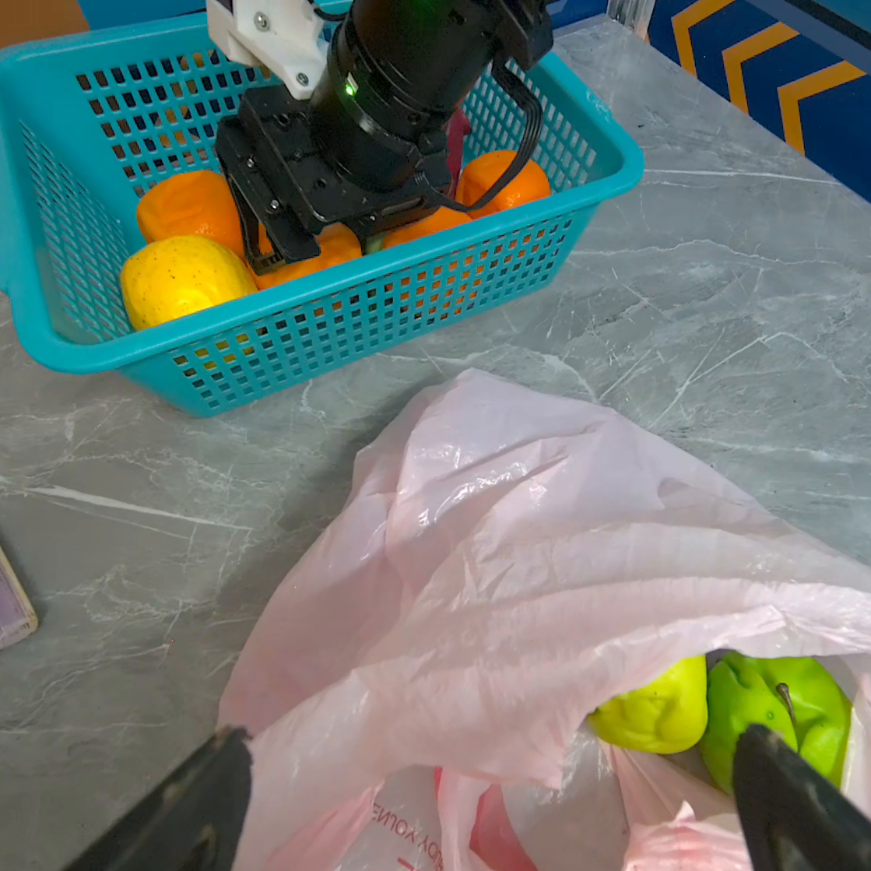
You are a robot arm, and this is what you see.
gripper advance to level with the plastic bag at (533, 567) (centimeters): 7.8
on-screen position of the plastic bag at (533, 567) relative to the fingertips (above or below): above
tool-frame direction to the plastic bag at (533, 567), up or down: down
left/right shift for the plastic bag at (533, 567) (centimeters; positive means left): -1.5
